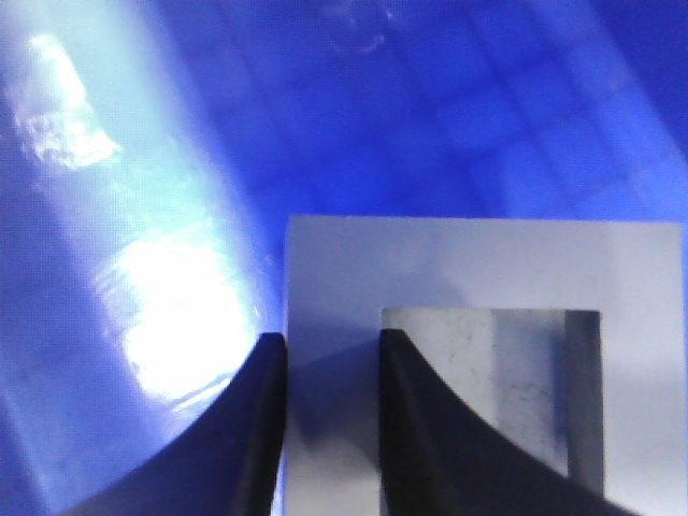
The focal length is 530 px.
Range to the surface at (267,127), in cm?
approximately 22.3cm
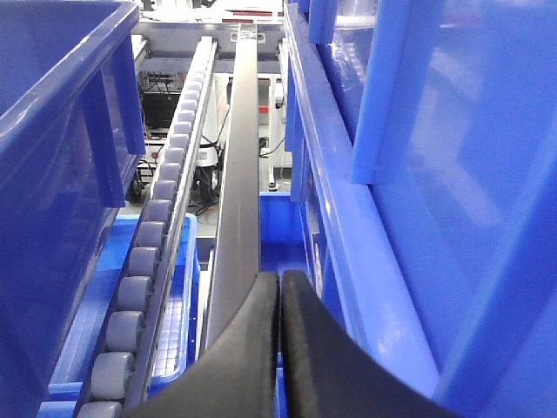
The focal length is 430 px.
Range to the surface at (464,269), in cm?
approximately 15.6cm
